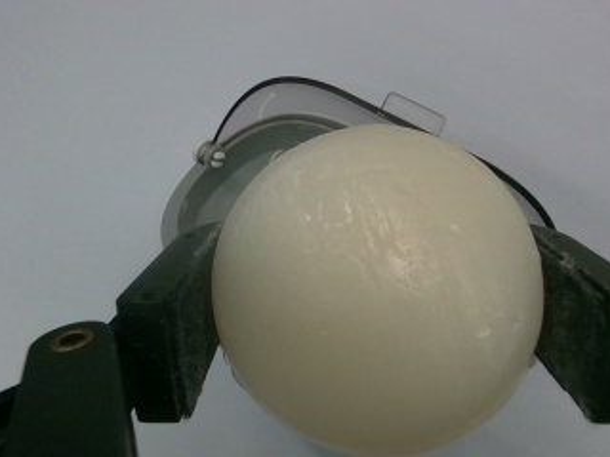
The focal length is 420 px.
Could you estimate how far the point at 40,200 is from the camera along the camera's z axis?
0.23 metres

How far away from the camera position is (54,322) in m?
0.20

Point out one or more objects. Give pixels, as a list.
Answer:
- ball (376, 286)
- clear oval container (246, 143)

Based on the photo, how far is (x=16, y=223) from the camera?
0.750ft

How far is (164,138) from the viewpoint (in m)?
0.23

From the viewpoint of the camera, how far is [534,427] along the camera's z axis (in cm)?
14.5

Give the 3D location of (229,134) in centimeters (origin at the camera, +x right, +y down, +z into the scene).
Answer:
(-2.8, -3.5, 15.6)

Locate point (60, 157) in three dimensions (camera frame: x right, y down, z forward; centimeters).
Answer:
(-13.4, -3.9, 23.7)

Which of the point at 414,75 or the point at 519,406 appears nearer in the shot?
the point at 519,406

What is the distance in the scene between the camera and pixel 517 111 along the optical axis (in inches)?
7.25

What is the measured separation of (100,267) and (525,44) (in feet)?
0.77

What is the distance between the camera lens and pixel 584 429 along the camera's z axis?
0.462 feet

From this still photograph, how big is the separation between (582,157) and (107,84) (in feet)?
0.82

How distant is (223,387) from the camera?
175 millimetres

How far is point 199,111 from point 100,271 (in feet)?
0.31

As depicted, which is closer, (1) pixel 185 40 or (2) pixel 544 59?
(2) pixel 544 59

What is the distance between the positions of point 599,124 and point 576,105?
0.52 inches

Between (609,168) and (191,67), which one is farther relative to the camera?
(191,67)
